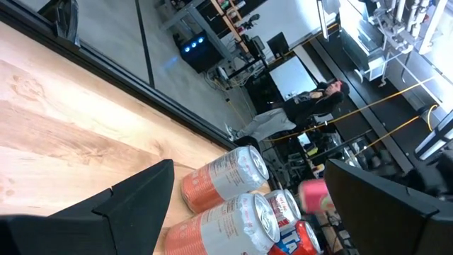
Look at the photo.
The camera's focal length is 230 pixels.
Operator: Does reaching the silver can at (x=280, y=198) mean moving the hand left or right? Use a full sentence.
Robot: To center on the silver can at (x=280, y=198), the arm must translate right.
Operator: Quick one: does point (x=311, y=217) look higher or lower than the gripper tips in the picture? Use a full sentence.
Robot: Point (x=311, y=217) is lower in the picture.
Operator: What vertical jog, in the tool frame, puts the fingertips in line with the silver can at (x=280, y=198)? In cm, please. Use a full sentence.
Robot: For the arm to point straight at the silver can at (x=280, y=198), its up/down shift in the gripper's own frame is 17.9 centimetres down.
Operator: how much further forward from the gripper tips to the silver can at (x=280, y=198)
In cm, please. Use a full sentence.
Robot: Only counting the approach direction, the silver can at (x=280, y=198) is forward of the fingertip plane by 21.8 centimetres.
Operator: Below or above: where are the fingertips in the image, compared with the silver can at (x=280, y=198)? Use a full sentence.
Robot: In the image, the fingertips are above the silver can at (x=280, y=198).
